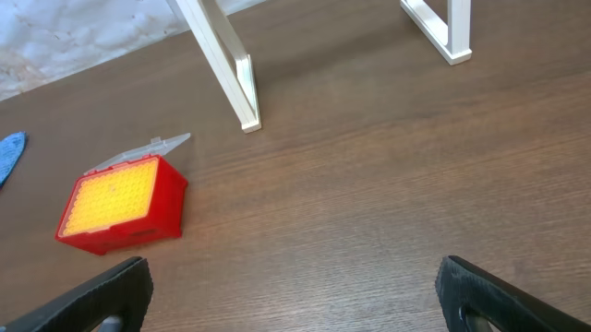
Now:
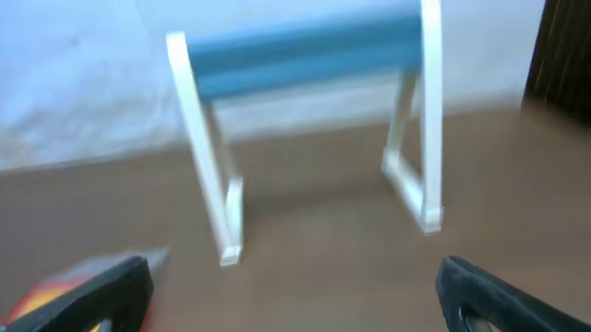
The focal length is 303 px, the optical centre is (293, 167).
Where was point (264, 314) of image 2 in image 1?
[292, 168]
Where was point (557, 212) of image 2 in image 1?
out of view
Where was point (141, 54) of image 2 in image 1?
out of view
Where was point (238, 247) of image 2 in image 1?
[257, 115]
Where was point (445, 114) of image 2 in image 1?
out of view
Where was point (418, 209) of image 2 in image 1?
[444, 45]
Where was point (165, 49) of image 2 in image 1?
out of view
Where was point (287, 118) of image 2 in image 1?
out of view
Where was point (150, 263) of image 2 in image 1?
[177, 145]
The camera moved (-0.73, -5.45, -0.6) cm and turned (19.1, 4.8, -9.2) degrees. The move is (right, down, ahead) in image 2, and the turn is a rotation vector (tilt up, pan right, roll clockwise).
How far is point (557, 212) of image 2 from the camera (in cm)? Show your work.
Match in image 1: out of view, so can't triangulate
Depth by eye ≈ 41.8 cm
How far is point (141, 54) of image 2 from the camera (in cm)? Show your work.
Match in image 1: out of view, so can't triangulate
Depth by eye ≈ 60.2 cm
